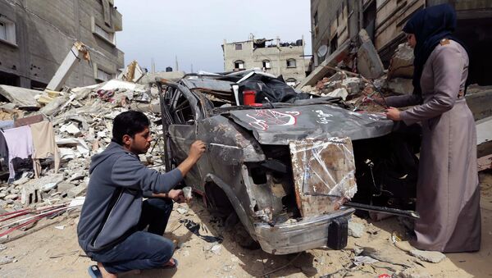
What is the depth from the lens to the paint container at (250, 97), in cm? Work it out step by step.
Edge pixels: (249, 90), (249, 105)
Physical span across the line of sight ≈ 18.4 cm
Span in pixels = 105 - 90 = 15 px
Focal length ≈ 300 px
Distance from the camera = focal length * physical span / span in pixels = 300 * 18.4 / 15 = 368.0 cm
